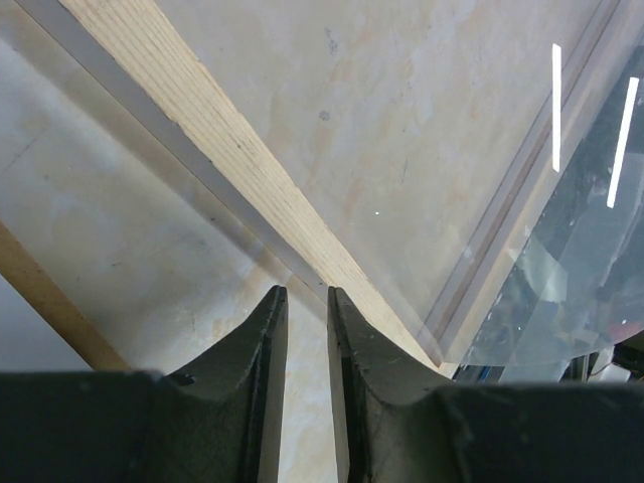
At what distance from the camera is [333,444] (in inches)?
9.82

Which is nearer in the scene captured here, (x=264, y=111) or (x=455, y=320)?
(x=264, y=111)

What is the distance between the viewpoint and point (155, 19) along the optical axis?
0.321ft

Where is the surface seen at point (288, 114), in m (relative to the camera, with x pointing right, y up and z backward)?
(-0.012, 0.045, -0.152)

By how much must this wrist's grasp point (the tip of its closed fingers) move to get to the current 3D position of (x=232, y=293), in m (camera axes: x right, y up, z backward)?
(-0.027, 0.000, -0.008)

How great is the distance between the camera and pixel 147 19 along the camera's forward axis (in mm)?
97

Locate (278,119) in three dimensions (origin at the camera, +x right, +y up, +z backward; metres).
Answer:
(-0.015, 0.042, -0.150)

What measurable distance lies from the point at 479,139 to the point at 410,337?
132 millimetres

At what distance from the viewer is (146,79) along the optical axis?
0.325 ft

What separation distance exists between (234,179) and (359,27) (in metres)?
0.088

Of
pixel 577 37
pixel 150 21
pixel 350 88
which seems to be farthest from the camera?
pixel 577 37

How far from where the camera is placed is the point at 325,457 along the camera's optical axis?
247 millimetres

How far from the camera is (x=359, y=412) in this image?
0.079 meters

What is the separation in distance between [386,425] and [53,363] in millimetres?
97

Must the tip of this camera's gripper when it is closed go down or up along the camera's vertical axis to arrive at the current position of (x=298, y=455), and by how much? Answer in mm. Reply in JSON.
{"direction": "down", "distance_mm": 92}

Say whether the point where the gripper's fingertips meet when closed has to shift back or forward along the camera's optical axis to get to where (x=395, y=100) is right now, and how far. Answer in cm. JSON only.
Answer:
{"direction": "forward", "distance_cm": 4.9}

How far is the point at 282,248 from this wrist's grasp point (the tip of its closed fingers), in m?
0.025

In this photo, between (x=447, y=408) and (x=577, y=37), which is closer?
(x=447, y=408)

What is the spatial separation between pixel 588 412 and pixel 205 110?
103 millimetres

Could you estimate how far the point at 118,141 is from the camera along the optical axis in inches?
4.38

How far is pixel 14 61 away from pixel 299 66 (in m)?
0.086

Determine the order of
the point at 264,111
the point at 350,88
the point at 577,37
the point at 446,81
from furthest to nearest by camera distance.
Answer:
1. the point at 577,37
2. the point at 446,81
3. the point at 350,88
4. the point at 264,111

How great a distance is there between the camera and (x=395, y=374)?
0.076 m

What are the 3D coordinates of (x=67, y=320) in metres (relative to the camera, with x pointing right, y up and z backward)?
(-0.068, -0.021, -0.113)

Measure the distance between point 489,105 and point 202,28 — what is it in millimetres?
208

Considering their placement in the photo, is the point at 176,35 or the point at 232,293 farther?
the point at 232,293

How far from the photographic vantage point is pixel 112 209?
11.5 centimetres
